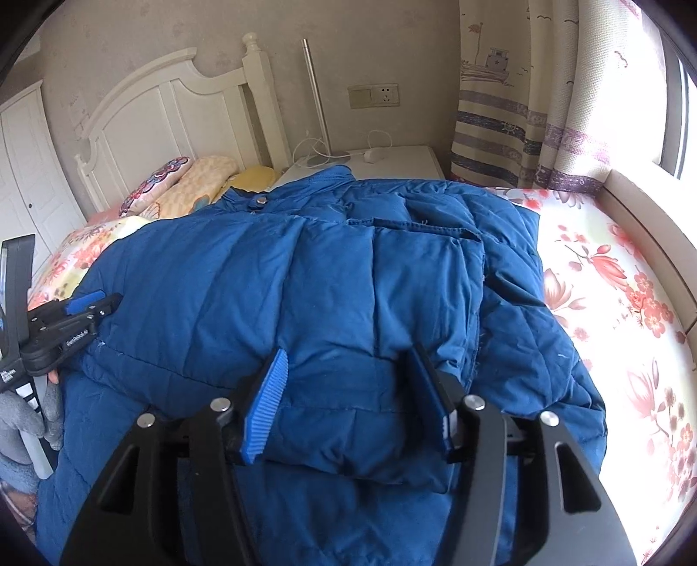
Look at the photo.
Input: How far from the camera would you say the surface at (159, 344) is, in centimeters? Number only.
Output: 12
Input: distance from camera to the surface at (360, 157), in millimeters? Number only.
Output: 805
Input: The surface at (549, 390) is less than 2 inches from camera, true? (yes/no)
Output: no
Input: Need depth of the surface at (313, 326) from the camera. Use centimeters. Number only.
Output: 11
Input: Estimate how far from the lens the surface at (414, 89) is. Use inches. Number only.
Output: 28
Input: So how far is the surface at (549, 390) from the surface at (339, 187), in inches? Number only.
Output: 10
